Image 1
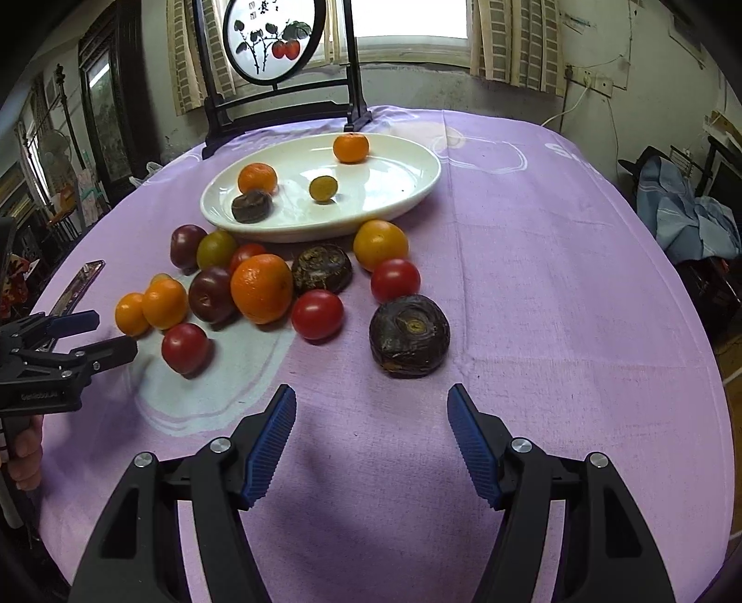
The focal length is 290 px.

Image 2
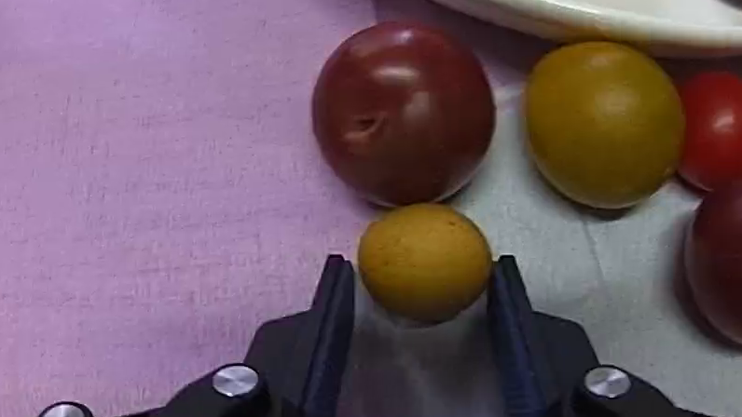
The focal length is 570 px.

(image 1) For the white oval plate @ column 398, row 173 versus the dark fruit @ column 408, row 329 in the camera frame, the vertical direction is up.
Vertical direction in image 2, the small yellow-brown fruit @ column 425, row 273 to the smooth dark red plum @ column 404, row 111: up.
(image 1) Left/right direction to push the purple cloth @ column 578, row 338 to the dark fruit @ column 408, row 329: left.
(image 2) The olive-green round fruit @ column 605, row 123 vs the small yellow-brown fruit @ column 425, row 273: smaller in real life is the small yellow-brown fruit.
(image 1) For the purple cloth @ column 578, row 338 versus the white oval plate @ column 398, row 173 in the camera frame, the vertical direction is down.
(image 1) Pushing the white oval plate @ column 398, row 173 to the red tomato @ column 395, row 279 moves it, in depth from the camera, closer
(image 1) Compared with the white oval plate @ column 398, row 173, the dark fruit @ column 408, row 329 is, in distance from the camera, closer.
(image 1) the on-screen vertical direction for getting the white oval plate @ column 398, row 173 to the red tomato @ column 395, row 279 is down
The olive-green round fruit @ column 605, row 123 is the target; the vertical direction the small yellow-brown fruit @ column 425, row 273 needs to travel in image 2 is up.
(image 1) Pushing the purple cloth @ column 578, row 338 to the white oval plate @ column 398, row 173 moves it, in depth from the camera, farther
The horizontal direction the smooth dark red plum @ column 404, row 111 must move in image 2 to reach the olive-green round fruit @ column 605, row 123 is right.
